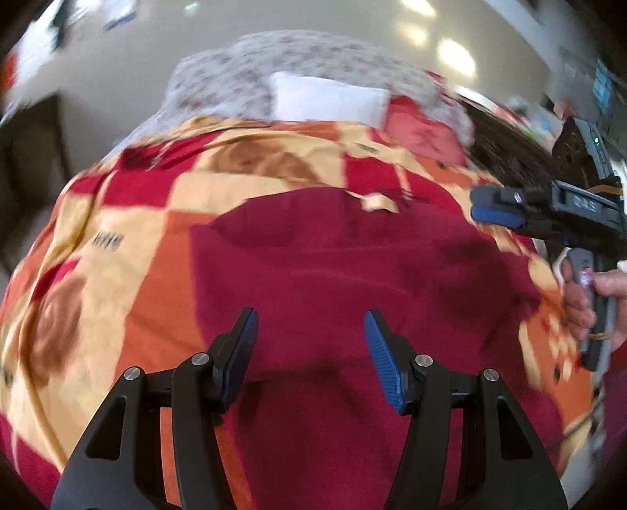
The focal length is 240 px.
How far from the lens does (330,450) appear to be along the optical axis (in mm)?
136

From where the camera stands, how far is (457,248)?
0.269 metres

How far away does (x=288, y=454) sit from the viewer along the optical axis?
132 mm

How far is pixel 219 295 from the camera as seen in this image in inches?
8.12

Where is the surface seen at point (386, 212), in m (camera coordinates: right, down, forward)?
(0.096, -0.056, 0.290)

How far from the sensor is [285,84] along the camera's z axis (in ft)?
2.186

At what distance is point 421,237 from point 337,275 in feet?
0.416

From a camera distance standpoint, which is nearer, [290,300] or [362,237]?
[290,300]

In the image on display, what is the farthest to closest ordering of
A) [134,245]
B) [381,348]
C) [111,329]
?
[134,245]
[111,329]
[381,348]

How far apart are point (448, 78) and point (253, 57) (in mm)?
1165

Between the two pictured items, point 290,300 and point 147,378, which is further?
point 290,300

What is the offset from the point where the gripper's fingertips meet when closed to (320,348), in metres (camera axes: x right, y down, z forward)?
(0.009, 0.043, 0.064)

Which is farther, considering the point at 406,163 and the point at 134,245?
the point at 406,163

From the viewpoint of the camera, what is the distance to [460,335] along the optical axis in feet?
0.695

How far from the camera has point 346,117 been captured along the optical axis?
703 mm

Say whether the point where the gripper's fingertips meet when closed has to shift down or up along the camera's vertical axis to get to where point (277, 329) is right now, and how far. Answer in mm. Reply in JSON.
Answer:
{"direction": "down", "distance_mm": 27}

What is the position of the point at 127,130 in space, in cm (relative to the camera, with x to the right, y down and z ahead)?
(-101.4, -70.0, 91.9)

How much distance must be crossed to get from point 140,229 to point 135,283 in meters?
0.075

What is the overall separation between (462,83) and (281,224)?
1.649m

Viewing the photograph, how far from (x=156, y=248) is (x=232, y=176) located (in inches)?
5.17

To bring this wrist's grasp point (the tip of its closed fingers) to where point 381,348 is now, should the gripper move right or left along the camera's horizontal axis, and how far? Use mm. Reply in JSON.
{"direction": "right", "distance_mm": 29}

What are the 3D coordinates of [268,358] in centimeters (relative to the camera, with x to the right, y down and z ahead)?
(-3.4, 8.1, 18.0)

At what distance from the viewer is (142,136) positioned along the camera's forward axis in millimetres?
559

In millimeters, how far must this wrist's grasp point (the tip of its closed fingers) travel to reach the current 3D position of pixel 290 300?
91

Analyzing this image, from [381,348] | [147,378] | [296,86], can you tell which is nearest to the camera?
[147,378]

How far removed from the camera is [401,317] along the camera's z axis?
8.41 inches

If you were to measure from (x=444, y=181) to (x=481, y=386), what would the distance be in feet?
1.942
